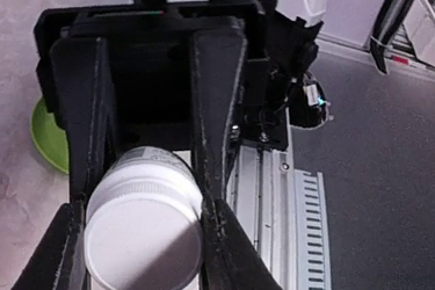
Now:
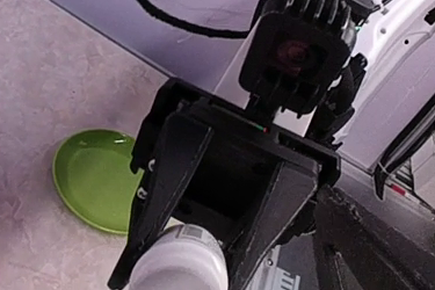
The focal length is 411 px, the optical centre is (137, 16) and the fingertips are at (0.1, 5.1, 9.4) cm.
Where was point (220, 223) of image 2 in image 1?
[175, 132]
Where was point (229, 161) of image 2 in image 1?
[141, 63]
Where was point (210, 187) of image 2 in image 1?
[146, 100]
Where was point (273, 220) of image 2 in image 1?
[215, 98]
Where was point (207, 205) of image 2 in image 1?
[154, 122]
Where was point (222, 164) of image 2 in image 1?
[135, 69]
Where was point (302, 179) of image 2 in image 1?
[225, 40]
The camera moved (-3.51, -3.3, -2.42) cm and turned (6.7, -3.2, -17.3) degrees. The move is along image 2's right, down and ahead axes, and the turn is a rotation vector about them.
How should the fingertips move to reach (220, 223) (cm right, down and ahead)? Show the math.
In image 1: (175, 132)
Lens distortion: too large to triangulate
Estimated depth ~ 18.1 cm
Right of the camera ~ 4.1 cm
Down from the camera ~ 10.1 cm
From the fingertips = (right, down, depth) - fingertips = (4.1, 10.1, 18.1) - (0.1, 5.1, 9.4) = (4.0, 5.0, 8.7) cm
If I closed now, would that point be between the fingertips? no
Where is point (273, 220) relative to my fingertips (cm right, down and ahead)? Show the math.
In image 1: (215, 98)
Lens distortion: too large to triangulate
Estimated depth ~ 14.0 cm
Right of the camera ~ 5.3 cm
Down from the camera ~ 7.9 cm
From the fingertips = (right, down, depth) - fingertips = (5.3, 7.9, 14.0) - (0.1, 5.1, 9.4) = (5.2, 2.8, 4.6) cm
If I closed now, would that point be between the fingertips? no
